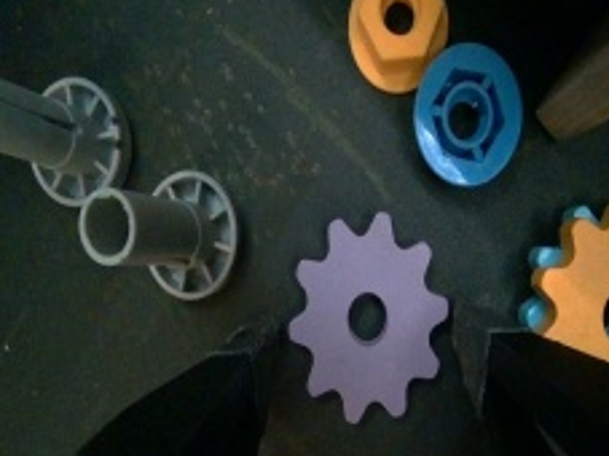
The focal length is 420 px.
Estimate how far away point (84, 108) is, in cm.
13.5
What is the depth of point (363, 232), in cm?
14.3
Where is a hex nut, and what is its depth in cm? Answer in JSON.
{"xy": [393, 60], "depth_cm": 12.9}
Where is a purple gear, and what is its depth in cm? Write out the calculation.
Position in the image: (363, 374)
Edge pixels: (290, 331), (446, 304)
Size in pixels = sqrt((446 - 290)^2 + (331 - 304)^2) = 158 px
Physical size: about 5.2 cm
Distance from the camera = focal length * physical size / size in pixels = 420 * 5.2 / 158 = 13.8 cm
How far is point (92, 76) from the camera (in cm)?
14.3
